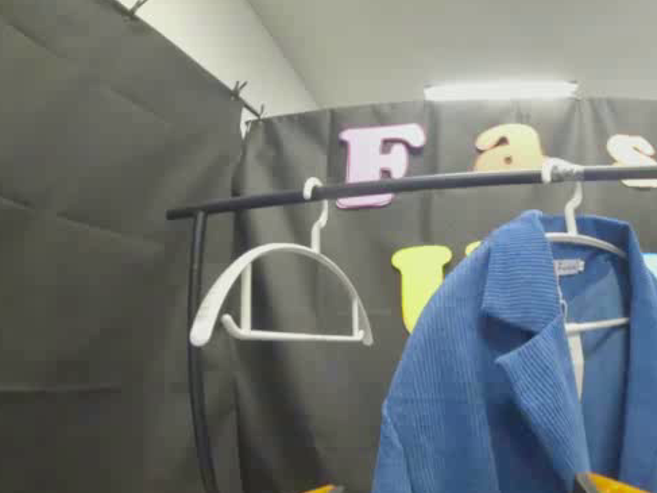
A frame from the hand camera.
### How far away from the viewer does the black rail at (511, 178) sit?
0.46 m

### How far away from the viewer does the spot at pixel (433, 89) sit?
2.80 m

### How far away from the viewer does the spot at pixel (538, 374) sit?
0.25 m

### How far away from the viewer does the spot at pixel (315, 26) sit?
2.36 m

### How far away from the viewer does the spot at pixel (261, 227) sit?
1.32 m

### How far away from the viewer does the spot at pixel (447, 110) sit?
1.38 m

